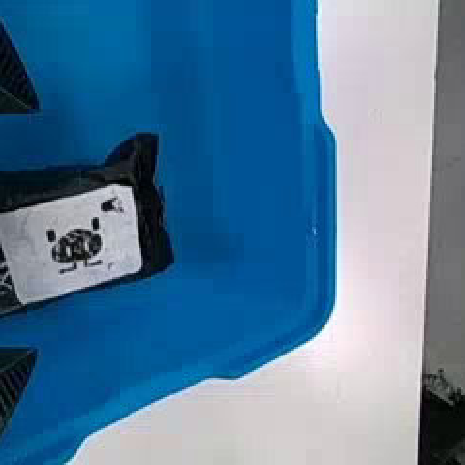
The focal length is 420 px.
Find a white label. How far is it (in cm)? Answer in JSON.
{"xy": [68, 237], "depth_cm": 20.3}
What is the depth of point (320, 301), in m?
0.244
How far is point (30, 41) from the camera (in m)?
0.208
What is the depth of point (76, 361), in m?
0.230
